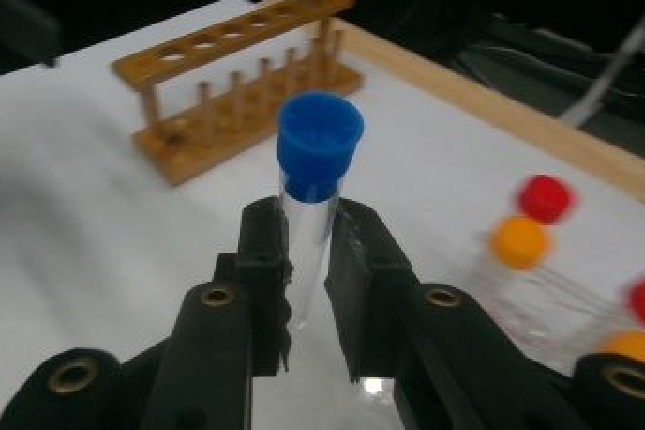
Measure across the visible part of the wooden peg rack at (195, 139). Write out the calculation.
Physical size ≈ 19.0 cm
Opposite edges: (147, 122), (338, 50)
Size in pixels = √((338 − 147)² + (122 − 50)²) = 204 px
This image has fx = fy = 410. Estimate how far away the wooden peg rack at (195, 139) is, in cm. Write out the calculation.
Depth = focal length × physical size ÷ size in pixels = 410 × 19.0 ÷ 204 = 38.2 cm
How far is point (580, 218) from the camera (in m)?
0.328
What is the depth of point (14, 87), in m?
0.424
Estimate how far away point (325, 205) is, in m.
0.076
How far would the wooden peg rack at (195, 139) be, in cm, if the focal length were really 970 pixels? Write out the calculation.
Depth = focal length × physical size ÷ size in pixels = 970 × 19.0 ÷ 204 = 90.3 cm
